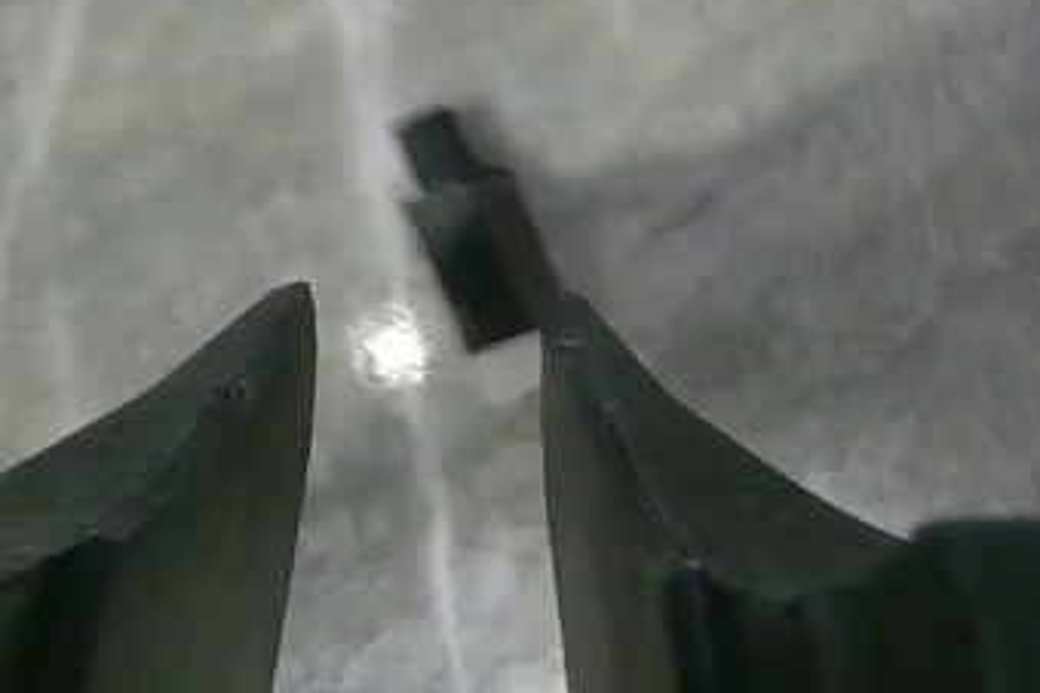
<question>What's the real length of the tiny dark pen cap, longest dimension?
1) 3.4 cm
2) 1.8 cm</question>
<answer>1)</answer>
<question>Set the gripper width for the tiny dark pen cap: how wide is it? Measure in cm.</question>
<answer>1.5 cm</answer>
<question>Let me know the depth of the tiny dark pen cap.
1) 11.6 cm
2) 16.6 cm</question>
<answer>2)</answer>
